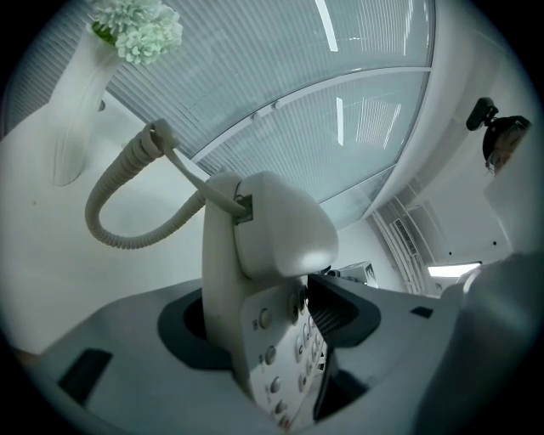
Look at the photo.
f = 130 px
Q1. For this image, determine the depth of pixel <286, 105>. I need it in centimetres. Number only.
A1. 40.4

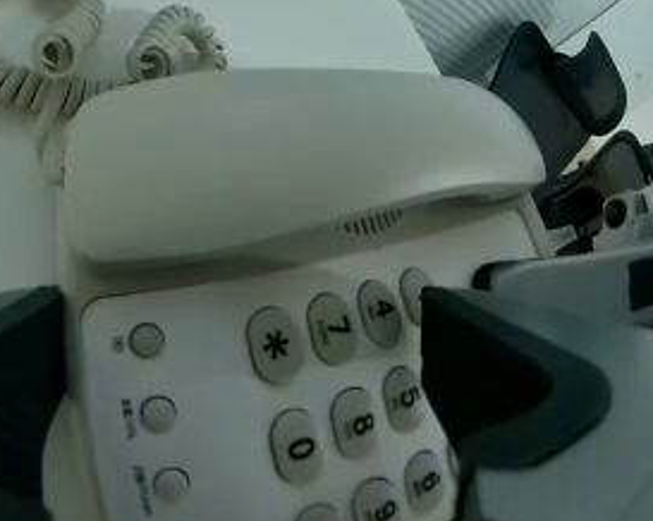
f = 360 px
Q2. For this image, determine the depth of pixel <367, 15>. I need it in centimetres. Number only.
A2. 30.8

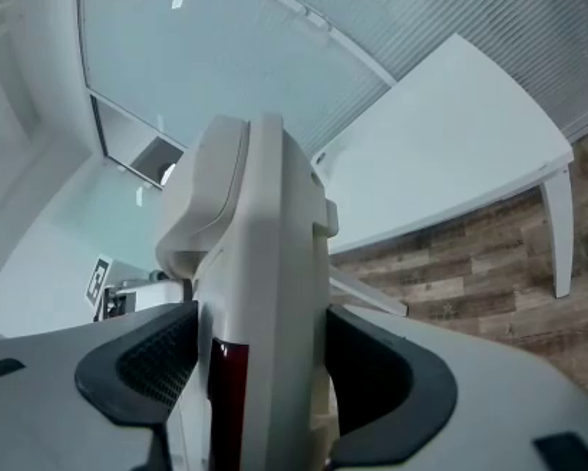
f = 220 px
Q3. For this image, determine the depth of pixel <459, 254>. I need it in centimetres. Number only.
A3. 84.4

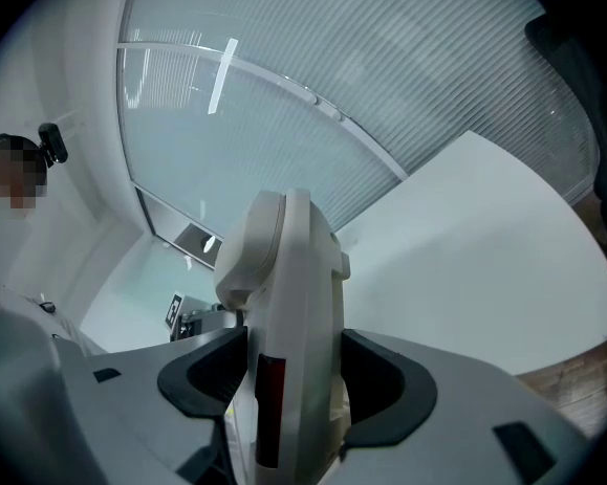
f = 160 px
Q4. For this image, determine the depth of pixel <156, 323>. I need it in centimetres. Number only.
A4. 108.4

